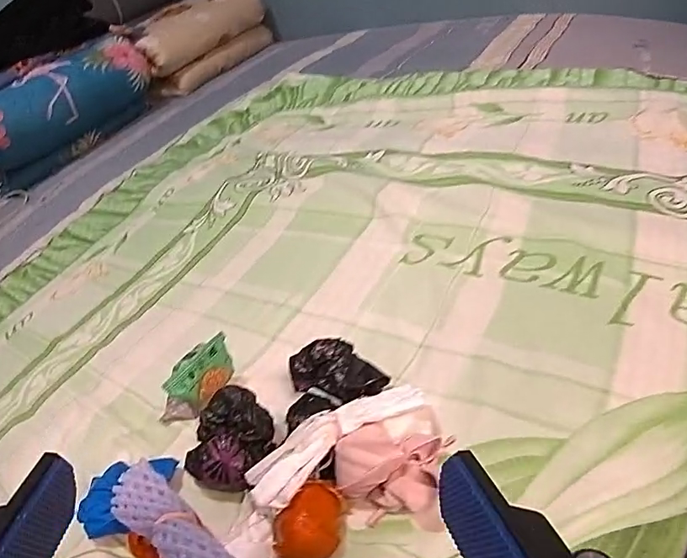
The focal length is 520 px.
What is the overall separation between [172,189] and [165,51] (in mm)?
997

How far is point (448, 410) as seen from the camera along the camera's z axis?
1.289 ft

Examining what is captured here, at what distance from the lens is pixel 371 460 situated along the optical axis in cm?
33.4

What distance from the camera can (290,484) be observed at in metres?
0.331

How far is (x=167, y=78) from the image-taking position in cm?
173.8

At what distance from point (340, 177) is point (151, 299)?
32.2cm

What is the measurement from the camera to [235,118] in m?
1.217

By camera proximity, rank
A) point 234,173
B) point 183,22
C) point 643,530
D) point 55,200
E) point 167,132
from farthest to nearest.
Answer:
point 183,22, point 167,132, point 55,200, point 234,173, point 643,530

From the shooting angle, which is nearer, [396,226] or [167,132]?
[396,226]

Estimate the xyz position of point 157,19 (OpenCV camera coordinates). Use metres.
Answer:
(-0.678, -1.026, 1.741)

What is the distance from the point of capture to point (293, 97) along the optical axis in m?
1.176

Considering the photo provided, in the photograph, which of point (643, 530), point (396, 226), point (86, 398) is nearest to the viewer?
point (643, 530)

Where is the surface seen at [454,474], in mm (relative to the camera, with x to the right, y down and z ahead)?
(27, 45, 115)

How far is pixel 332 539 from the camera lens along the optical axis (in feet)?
1.017

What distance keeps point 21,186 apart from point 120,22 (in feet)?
3.482

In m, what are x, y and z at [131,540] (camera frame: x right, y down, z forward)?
(-0.154, 0.197, 0.328)

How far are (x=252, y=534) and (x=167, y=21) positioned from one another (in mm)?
1895

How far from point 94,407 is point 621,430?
1.662 ft

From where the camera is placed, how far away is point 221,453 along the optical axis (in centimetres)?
35.8

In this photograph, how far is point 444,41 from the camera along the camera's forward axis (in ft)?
4.443

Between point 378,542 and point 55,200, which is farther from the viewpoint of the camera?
point 55,200

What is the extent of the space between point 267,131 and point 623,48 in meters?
0.852

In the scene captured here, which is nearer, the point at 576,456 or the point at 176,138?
the point at 576,456
